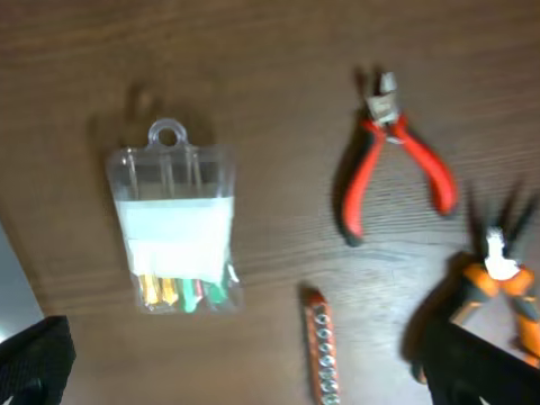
1. So is the surface at column 39, row 239 further from the camera than 0.18m, would you say?
[A] Yes
[B] No
A
2. So is the surface at column 258, row 217 further from the camera than 0.18m, would you say?
[A] No
[B] Yes
B
3. So is the surface at column 470, row 258 further from the camera than 0.5m, would you say?
[A] No
[B] Yes
A
4. So is the surface at column 480, row 225 further from the camera than 0.2m, would you say?
[A] No
[B] Yes
B
5. So is the surface at column 111, row 272 further from the camera than 0.2m, would you say?
[A] Yes
[B] No
A
6. So is the surface at column 402, row 322 further from the camera than 0.7m, would you say?
[A] Yes
[B] No
B
7. Need depth of the surface at column 105, row 331 from the camera.
[A] 0.267m
[B] 0.133m
[C] 0.534m
[D] 0.066m
A
